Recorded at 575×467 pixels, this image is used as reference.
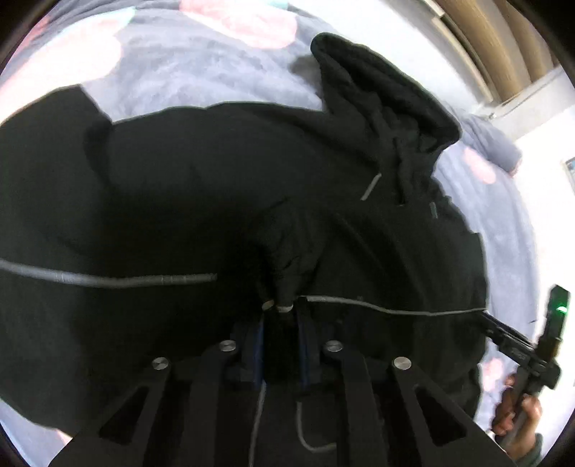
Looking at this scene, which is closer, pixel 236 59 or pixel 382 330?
pixel 382 330

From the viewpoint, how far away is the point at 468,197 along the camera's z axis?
0.38 metres

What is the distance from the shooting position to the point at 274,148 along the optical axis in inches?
6.02

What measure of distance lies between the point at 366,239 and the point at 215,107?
158mm

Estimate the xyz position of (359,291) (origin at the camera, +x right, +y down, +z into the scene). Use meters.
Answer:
(0.053, 0.034, 0.147)

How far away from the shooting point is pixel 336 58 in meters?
0.21

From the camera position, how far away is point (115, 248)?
98 millimetres

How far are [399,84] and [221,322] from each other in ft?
1.15

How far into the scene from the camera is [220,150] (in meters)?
0.14

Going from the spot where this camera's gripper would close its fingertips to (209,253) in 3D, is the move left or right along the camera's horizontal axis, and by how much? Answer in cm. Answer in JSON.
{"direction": "left", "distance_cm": 4.2}

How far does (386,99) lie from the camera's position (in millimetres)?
237

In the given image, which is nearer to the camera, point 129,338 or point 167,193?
point 129,338

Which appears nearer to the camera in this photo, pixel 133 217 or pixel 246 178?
pixel 133 217

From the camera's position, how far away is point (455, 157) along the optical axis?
406 millimetres

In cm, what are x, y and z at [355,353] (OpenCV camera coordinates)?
(2.6, 4.1, 7.2)

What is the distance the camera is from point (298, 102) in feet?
0.70

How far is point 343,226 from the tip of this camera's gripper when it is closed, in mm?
64

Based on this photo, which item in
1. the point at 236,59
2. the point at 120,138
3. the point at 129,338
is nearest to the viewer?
the point at 129,338

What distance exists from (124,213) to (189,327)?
0.08 m

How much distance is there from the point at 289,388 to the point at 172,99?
0.23 meters

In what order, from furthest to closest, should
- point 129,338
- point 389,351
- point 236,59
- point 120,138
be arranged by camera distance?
point 236,59 > point 389,351 > point 120,138 > point 129,338

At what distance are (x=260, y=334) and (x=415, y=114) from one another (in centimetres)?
34.1

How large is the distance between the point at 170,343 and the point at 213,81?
224mm

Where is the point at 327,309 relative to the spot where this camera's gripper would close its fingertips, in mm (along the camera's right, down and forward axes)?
(28, 7, 5)

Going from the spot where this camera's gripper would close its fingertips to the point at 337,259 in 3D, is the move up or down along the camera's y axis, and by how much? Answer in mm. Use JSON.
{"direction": "up", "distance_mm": 24}

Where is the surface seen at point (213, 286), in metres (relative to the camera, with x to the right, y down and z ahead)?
(-0.039, 0.024, 0.115)

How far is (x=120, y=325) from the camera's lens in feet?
0.29
